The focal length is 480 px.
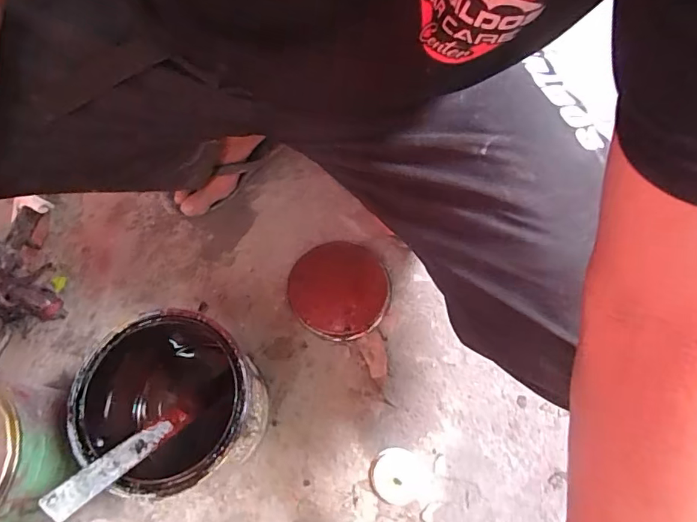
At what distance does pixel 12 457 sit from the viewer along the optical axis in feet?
1.368

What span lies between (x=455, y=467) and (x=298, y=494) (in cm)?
19.3

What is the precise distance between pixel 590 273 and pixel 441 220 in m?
0.151

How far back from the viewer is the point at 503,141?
0.360 m

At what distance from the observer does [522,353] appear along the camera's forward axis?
0.371 m

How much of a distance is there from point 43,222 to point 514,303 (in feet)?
2.218

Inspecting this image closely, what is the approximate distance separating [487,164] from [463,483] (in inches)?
16.61

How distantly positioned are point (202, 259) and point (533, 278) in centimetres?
49.1

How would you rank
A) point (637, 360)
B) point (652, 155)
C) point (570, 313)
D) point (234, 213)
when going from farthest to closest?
point (234, 213) > point (570, 313) > point (637, 360) > point (652, 155)

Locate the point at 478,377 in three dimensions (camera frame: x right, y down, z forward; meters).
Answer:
(0.170, 0.151, 0.655)

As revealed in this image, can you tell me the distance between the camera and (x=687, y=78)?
17.2cm

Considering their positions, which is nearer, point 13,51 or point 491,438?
point 13,51

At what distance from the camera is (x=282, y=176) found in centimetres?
73.9

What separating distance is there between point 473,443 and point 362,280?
0.247m

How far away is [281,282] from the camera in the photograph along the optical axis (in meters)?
0.690

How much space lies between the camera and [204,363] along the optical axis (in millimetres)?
615

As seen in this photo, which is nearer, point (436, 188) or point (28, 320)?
point (436, 188)

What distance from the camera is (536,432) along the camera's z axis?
24.73 inches

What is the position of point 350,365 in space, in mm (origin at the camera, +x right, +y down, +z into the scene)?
(1, 139, 658)

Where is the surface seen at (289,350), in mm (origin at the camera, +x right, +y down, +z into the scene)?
(-82, 121, 663)

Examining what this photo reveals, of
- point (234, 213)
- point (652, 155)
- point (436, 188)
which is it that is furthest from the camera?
point (234, 213)

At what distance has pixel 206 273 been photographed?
0.688m
